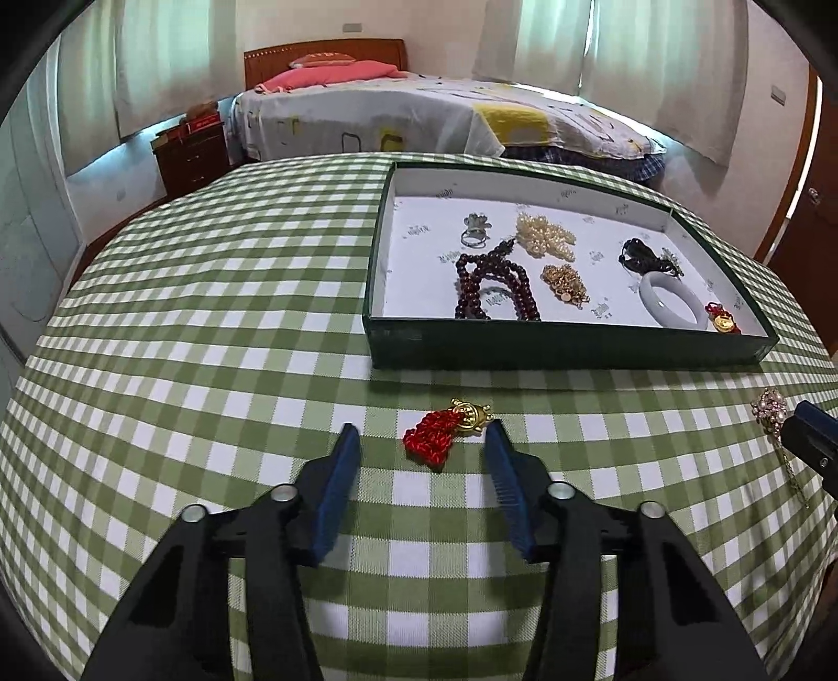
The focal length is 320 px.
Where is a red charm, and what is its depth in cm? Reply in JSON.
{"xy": [429, 440], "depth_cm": 12.3}
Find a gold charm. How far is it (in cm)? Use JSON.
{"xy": [475, 417], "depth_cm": 13.4}
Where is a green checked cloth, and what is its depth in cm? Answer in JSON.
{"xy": [205, 360], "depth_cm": 15.2}
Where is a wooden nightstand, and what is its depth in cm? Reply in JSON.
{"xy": [190, 162], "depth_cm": 126.1}
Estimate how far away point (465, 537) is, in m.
0.11
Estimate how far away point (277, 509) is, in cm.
6.8
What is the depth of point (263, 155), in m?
1.24
